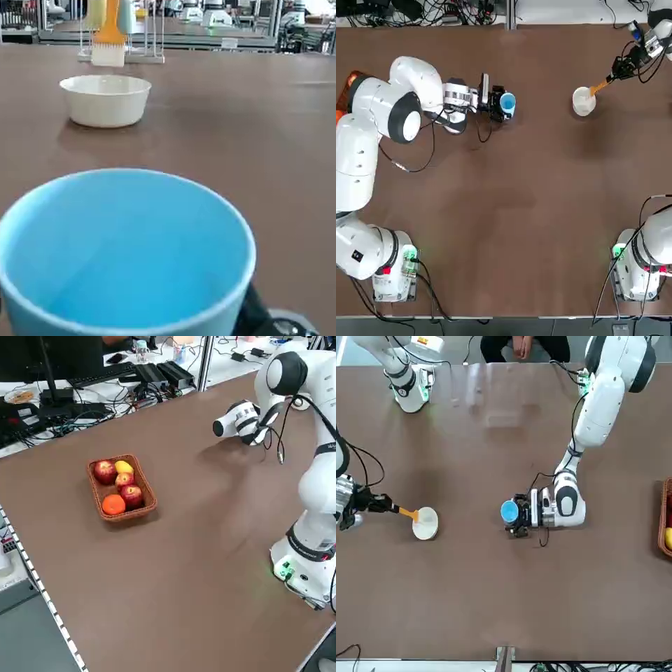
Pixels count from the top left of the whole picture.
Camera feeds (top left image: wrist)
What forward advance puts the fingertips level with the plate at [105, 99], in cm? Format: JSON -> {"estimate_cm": 29.9}
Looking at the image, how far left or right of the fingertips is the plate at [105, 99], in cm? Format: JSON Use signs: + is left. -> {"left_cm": 3.0}
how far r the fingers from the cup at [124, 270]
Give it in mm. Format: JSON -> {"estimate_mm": 5}
